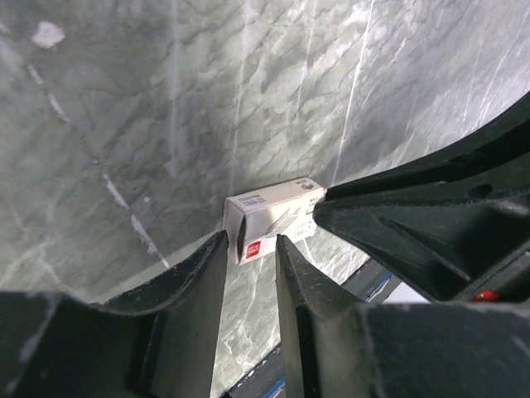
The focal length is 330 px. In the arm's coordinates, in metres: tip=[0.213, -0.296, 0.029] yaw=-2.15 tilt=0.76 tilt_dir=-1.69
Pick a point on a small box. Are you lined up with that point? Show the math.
Small box: pixel (263, 213)
Going straight down, the gripper lands at: (247, 237)
Offset right in the picture: about 0.009 m
Offset up in the picture: about 0.010 m
Picture right, in the arm's axes = (cos(yaw), sin(yaw)) = (cos(-2.15), sin(-2.15)) = (-0.547, -0.837)
Picture up, in the arm's axes = (-sin(yaw), cos(yaw)) = (0.837, -0.547)
Move = offset right * picture right + offset up * picture up = 0.009 * (-0.547, -0.837) + 0.010 * (0.837, -0.547) = (0.003, -0.013) m
Target = tip + move = (0.213, -0.296) + (0.003, -0.013) = (0.216, -0.309) m
Length of the move = sqrt(0.003^2 + (-0.013)^2) = 0.013 m
Lined up (within 0.02 m)? 0.013 < 0.02, so yes
